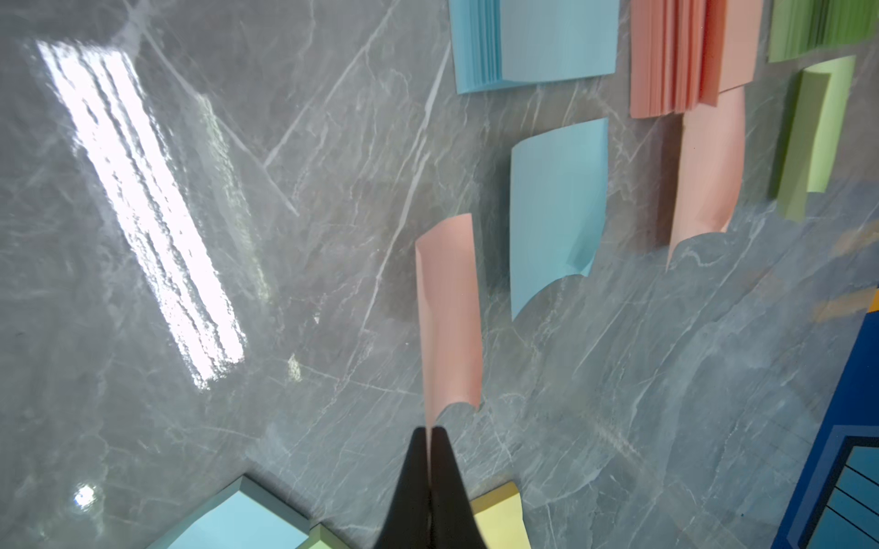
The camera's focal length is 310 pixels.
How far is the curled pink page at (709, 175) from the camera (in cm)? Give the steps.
Actual size ~ 3.5 cm
Endpoints: (679, 172), (742, 179)
Size in the image = sqrt((742 - 679)**2 + (179 - 172)**2) = 63 px
Distance = focal length * actual size / size in the image = 310 * 3.5 / 63 = 17.2 cm
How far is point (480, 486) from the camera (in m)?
0.21
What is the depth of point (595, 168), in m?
0.16
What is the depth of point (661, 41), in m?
0.14
